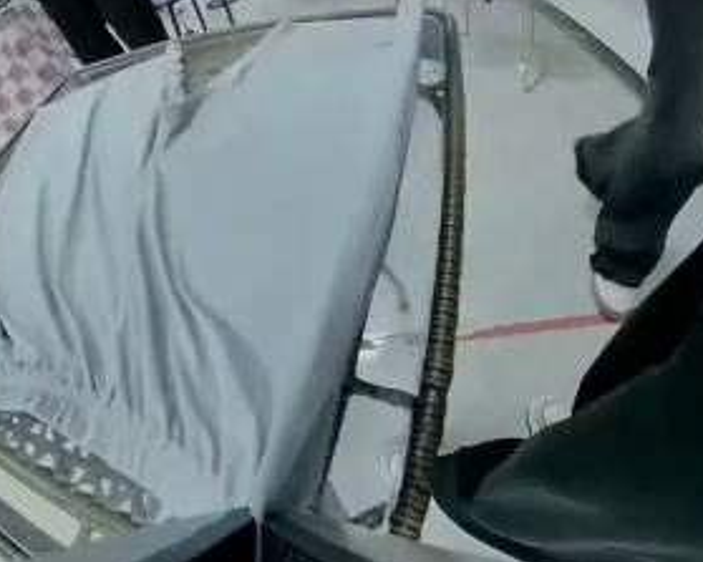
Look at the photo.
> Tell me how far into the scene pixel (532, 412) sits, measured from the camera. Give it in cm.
79.7 cm.
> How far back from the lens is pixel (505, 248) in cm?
103.8 cm.
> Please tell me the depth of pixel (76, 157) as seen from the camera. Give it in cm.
31.9 cm.
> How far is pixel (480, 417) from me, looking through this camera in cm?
81.3 cm.
